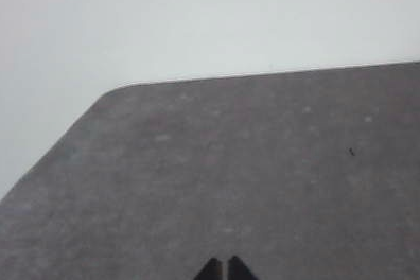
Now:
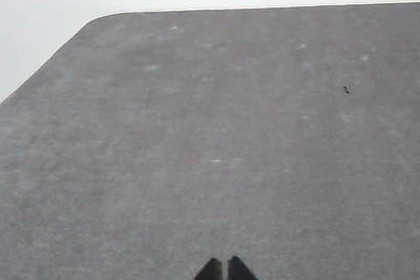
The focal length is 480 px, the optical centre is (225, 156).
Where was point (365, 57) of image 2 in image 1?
[369, 118]
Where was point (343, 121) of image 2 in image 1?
[350, 184]
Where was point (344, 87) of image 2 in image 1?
[349, 149]
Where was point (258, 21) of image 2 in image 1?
[263, 87]
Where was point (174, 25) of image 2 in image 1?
[183, 95]
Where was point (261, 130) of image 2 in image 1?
[271, 197]
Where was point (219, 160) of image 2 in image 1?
[230, 229]
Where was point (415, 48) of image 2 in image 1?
[417, 107]
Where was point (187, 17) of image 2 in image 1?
[195, 86]
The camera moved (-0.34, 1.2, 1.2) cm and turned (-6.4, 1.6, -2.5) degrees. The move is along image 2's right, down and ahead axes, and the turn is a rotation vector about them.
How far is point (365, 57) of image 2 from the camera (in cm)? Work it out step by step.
Same point in image 1: (369, 118)
Lens distortion: small
Corrected for the turn = (369, 118) rotated by (6.4, -1.6, 2.5) degrees = (359, 70)
Parallax in y = 70 − 57 = 13 px
Pixels from centre = 70 − 156 = -86 px
Depth = (focal length × move down − pixels from centre × move ahead) ÷ parallax = (480 × 1.2 − (-86) × 1.2) ÷ 13 = (576 − (-103.2)) ÷ 13 = 679.2 ÷ 13 = 52.2 cm
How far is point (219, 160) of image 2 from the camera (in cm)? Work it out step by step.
Same point in image 1: (230, 229)
Lens distortion: small
Corrected for the turn = (230, 229) rotated by (6.4, -1.6, 2.5) degrees = (215, 175)
Parallax in y = 175 − 160 = 15 px
Pixels from centre = 175 − 156 = 19 px
Depth = (focal length × move down − pixels from centre × move ahead) ÷ parallax = (480 × 1.2 − 19 × 1.2) ÷ 15 = (576 − 22.8) ÷ 15 = 553.2 ÷ 15 = 36.9 cm
